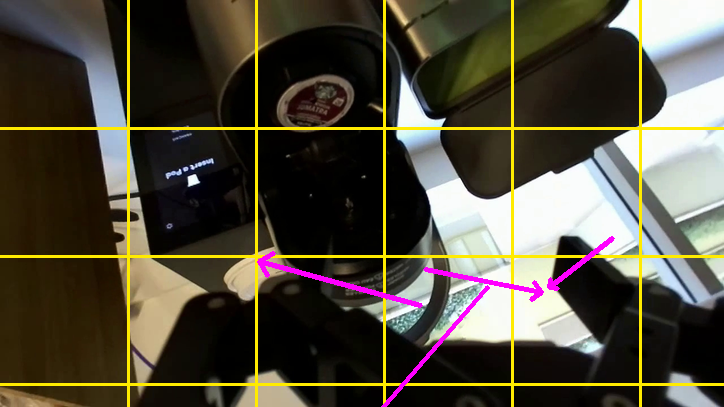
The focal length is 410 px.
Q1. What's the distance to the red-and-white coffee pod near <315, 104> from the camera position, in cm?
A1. 26.5 cm

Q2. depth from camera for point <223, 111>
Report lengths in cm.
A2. 24.0 cm

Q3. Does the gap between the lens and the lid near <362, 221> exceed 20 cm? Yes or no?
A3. yes

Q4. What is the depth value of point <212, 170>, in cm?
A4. 31.8 cm

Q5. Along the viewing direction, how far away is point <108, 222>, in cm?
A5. 41.2 cm

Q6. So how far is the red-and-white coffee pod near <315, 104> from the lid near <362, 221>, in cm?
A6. 8.4 cm

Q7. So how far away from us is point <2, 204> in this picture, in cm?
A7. 34.6 cm

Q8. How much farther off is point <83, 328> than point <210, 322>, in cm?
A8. 24.4 cm

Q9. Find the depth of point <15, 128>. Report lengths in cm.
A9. 39.0 cm

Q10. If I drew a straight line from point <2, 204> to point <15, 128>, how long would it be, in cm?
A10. 8.8 cm

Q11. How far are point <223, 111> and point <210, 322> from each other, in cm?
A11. 16.9 cm

